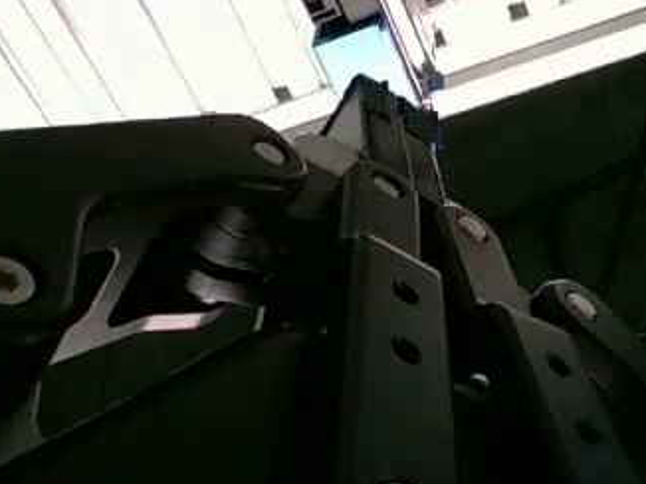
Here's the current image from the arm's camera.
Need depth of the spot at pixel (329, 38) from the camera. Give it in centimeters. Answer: 20.2 centimeters.
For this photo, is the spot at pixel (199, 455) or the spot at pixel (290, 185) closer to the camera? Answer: The spot at pixel (199, 455).
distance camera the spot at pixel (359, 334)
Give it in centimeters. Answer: 8.3 centimeters.
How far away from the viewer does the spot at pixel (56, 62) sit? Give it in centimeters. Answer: 38.5 centimeters.
